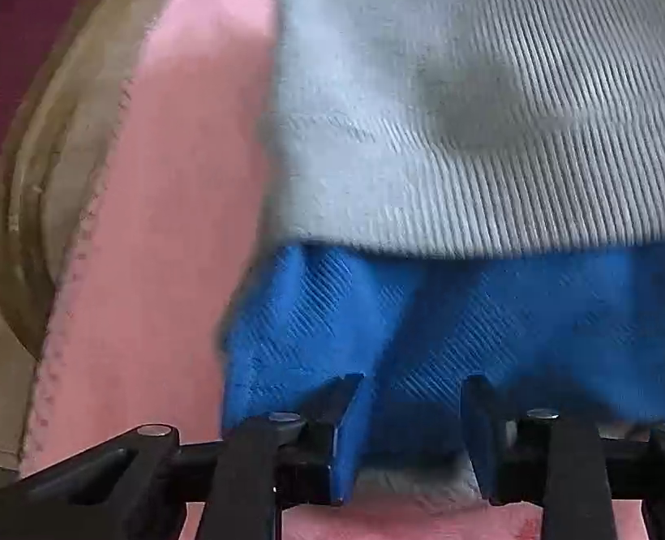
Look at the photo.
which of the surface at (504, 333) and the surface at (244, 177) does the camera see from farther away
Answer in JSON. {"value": "surface at (244, 177)"}
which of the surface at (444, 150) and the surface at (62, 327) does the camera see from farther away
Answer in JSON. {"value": "surface at (62, 327)"}
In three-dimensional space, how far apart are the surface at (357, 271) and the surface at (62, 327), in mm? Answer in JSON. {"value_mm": 131}
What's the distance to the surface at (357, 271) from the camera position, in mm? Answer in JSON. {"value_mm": 160}
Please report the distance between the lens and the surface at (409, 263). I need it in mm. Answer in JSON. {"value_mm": 161}
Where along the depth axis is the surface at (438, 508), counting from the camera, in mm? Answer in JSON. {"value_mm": 159}
